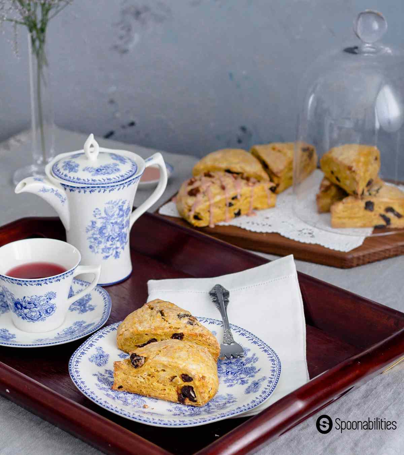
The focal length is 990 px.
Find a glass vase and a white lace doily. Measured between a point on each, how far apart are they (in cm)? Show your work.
Glass vase: at (38, 111), depth ≈ 128.4 cm
White lace doily: at (293, 223), depth ≈ 116.2 cm
Offset across the image ≈ 35.2 cm
Depth offset = 128.4 − 116.2 = 12.2 cm
Distance = √(offset across the image² + depth offset²) = √(35.2² + 12.2²) = 37.3 cm
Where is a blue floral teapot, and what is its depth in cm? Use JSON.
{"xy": [98, 202], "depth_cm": 95.3}
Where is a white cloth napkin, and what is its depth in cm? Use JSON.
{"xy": [254, 312], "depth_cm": 91.7}
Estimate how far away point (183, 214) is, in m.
1.155
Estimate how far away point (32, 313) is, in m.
0.882
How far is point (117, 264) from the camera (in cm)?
99.0
